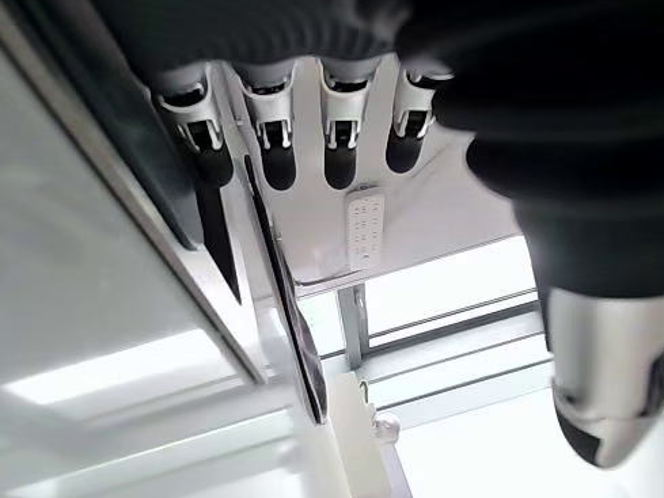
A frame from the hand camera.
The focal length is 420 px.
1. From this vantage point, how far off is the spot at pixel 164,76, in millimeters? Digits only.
90
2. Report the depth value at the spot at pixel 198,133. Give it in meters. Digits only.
0.129
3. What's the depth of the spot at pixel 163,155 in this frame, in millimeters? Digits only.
103
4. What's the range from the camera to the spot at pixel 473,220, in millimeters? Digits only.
921
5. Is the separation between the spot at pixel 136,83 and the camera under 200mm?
Yes
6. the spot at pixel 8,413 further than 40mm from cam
Yes
